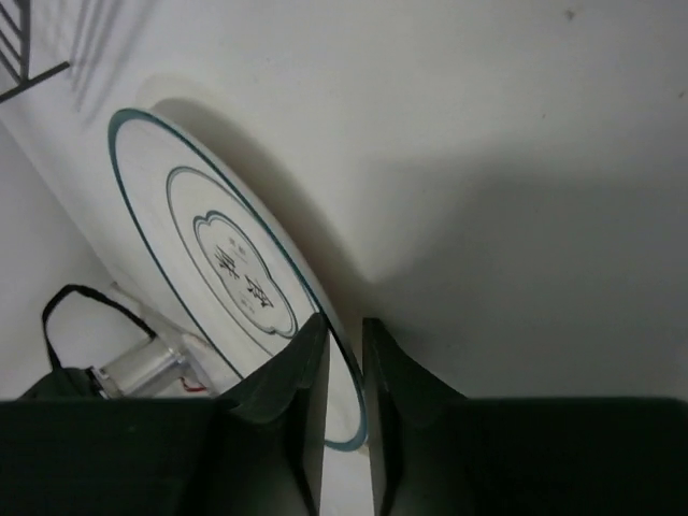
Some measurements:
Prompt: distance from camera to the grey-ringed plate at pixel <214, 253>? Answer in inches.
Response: 8.5 in.

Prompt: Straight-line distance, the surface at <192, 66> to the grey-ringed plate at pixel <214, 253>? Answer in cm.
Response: 9.8 cm.

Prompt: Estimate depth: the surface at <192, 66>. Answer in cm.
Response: 14.0 cm.

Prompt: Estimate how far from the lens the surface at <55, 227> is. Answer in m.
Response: 0.584 m.

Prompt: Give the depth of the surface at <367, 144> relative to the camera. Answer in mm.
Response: 103 mm.

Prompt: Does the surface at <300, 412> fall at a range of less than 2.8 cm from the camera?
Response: No.

